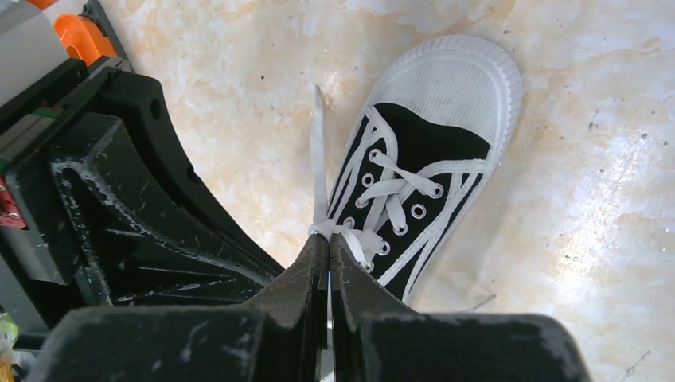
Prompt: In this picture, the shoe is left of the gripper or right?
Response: right

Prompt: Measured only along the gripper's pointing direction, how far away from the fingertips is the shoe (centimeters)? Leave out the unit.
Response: 7.6

